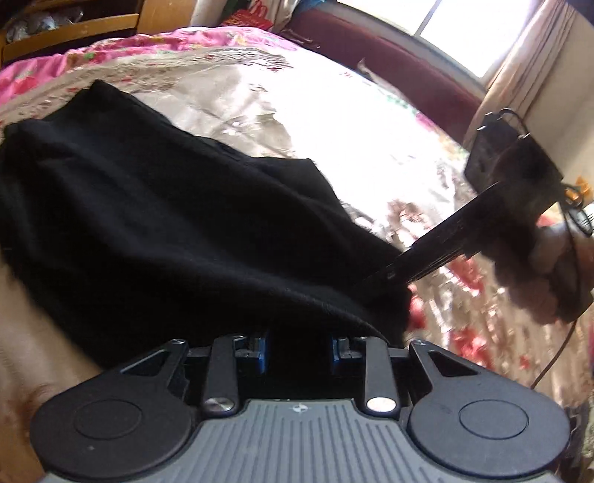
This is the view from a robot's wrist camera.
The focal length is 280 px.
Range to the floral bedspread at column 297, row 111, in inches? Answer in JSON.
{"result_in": 17.4}
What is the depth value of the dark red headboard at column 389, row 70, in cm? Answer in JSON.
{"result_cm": 159.7}
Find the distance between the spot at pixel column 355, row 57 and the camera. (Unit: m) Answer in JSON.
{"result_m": 1.604}
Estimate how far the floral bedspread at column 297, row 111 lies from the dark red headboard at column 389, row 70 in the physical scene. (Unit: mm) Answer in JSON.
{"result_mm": 1723}
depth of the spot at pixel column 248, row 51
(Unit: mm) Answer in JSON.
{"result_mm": 653}
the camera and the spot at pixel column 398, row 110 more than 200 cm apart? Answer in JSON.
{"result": false}
